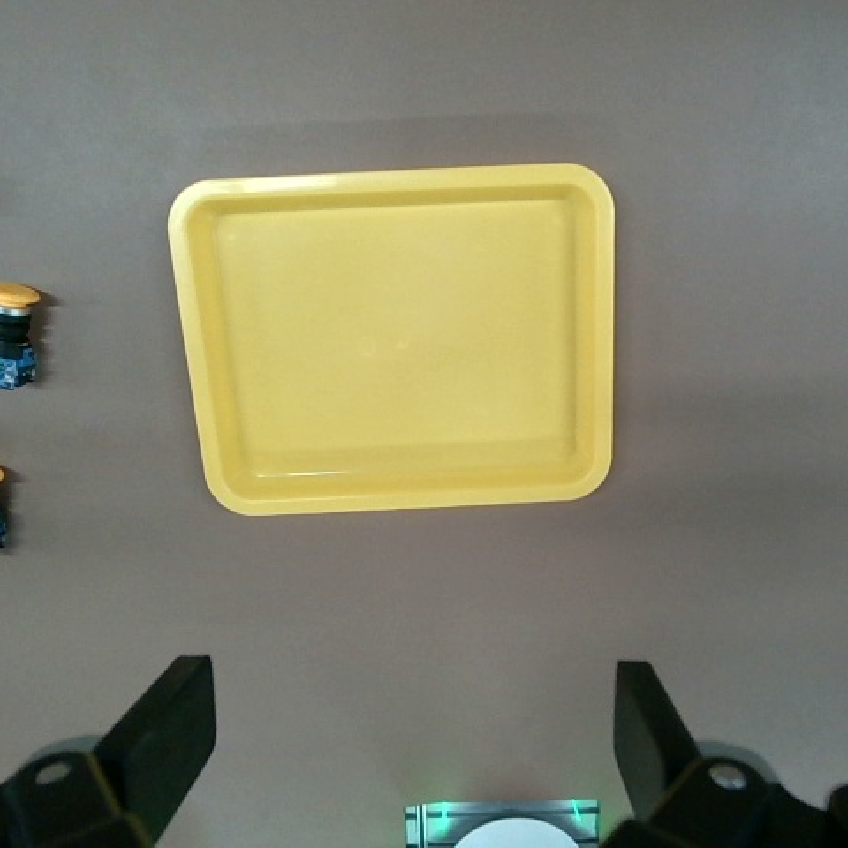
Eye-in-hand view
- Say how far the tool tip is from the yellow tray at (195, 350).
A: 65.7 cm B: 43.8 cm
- B
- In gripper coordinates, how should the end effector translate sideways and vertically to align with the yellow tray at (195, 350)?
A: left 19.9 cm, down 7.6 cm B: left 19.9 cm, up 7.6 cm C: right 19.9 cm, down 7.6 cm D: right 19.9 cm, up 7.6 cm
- B
